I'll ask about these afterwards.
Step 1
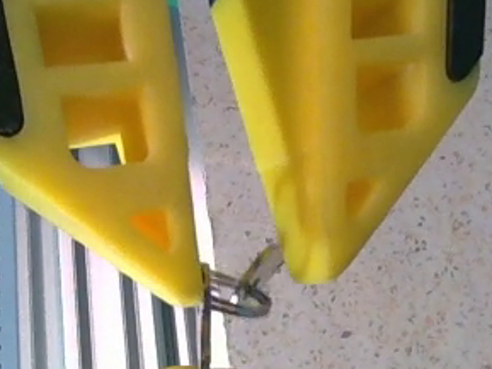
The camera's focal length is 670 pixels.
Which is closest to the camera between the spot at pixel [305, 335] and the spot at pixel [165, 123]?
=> the spot at pixel [165, 123]
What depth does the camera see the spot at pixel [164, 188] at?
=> 0.088 m
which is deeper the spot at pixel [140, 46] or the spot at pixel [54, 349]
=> the spot at pixel [54, 349]
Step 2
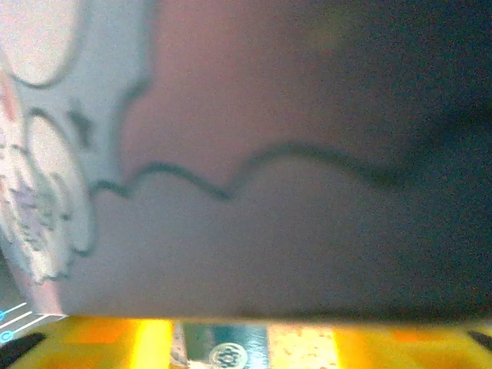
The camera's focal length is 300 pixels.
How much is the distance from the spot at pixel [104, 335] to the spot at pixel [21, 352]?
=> 0.015 m
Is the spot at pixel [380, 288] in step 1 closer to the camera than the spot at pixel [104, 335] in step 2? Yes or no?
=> no
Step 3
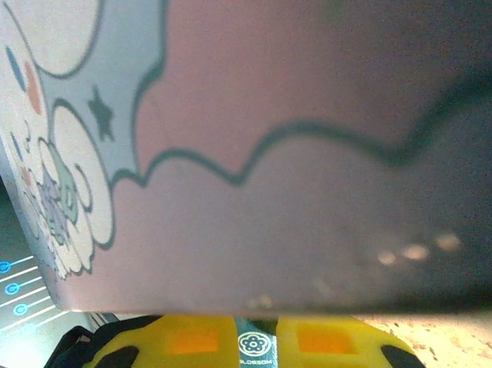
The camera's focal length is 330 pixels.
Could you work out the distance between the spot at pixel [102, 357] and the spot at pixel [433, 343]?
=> 0.089 m
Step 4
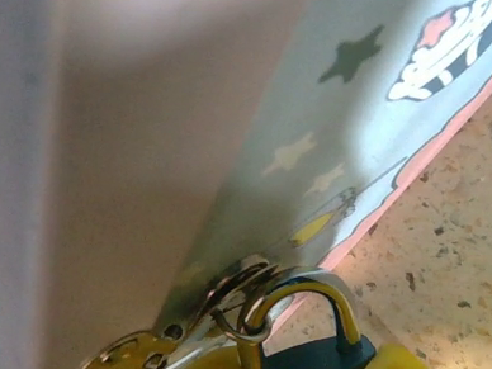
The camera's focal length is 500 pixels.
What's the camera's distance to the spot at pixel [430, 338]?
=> 0.103 m
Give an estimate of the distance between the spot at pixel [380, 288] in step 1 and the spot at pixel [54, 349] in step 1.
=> 0.184 m
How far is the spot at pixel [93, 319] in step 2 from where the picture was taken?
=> 0.072 m
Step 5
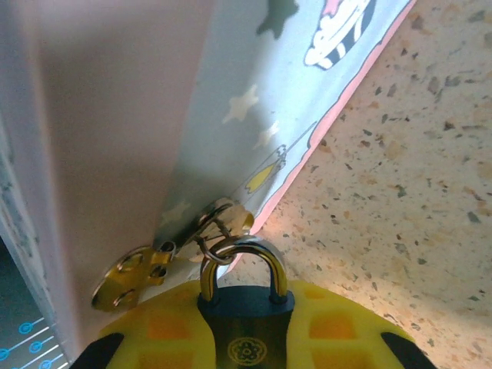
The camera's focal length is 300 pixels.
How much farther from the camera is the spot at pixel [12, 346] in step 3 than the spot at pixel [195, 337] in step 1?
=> 0.149 m
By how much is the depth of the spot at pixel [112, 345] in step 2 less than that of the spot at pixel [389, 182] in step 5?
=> 0.022 m
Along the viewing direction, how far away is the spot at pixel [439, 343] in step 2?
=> 0.060 m
